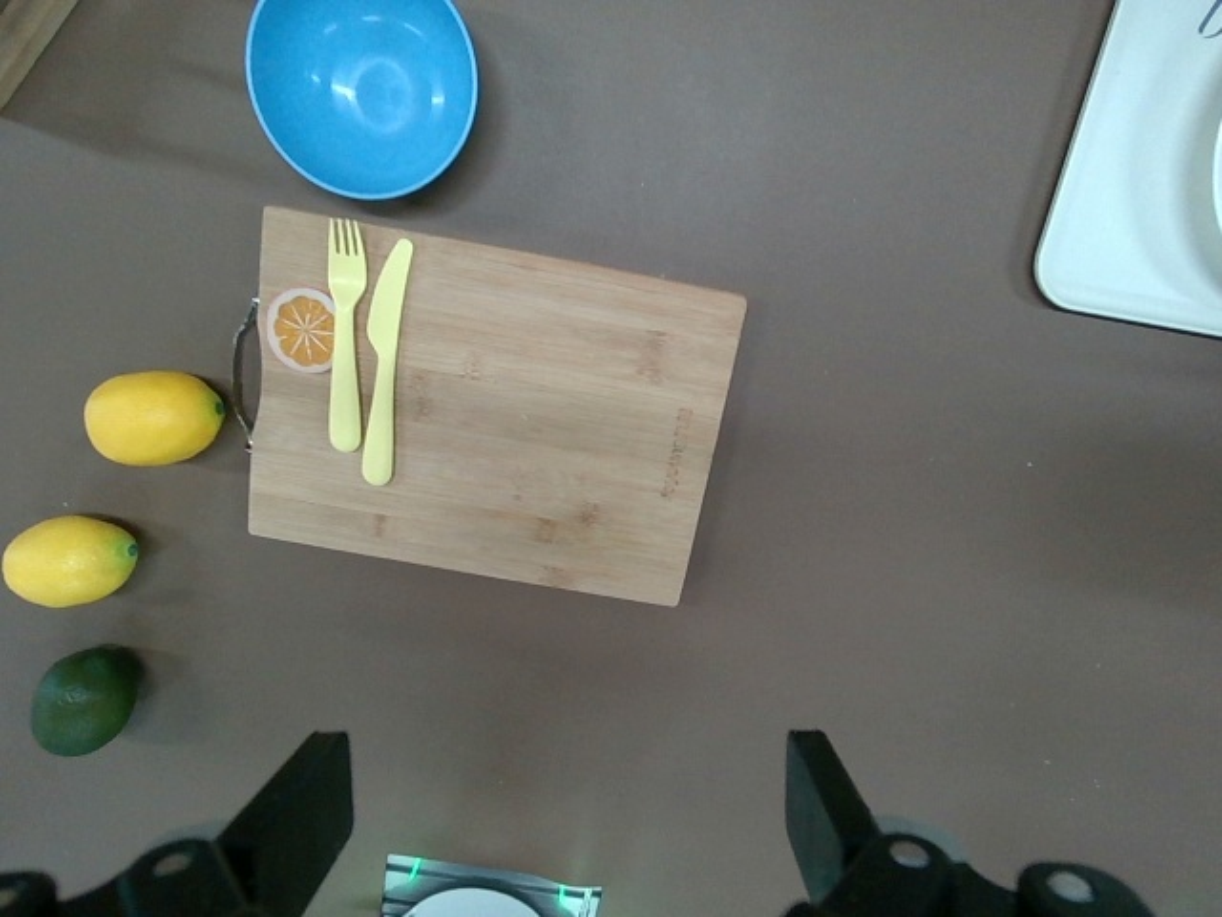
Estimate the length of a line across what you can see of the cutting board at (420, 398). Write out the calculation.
Real size ~ 32.3 cm
Edge pixels: (262, 367), (711, 457)
Apparent size = sqrt((711 - 262)**2 + (457 - 367)**2) = 458 px
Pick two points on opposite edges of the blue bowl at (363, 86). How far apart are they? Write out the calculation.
Real size ~ 13.1 cm
Edge pixels: (252, 100), (476, 100)
Apparent size = 476 - 252 = 224 px
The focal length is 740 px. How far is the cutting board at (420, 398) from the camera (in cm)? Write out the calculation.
Depth = focal length * real size / apparent size = 740 * 32.3 / 458 = 52.2 cm
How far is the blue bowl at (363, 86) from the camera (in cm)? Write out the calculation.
Depth = focal length * real size / apparent size = 740 * 13.1 / 224 = 43.3 cm
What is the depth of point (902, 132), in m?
0.487
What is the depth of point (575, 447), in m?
0.532
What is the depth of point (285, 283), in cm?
49.9
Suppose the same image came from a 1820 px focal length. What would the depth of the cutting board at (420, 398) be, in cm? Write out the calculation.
Depth = focal length * real size / apparent size = 1820 * 32.3 / 458 = 128.4 cm
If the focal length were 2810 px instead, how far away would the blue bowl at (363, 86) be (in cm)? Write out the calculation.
Depth = focal length * real size / apparent size = 2810 * 13.1 / 224 = 164.3 cm
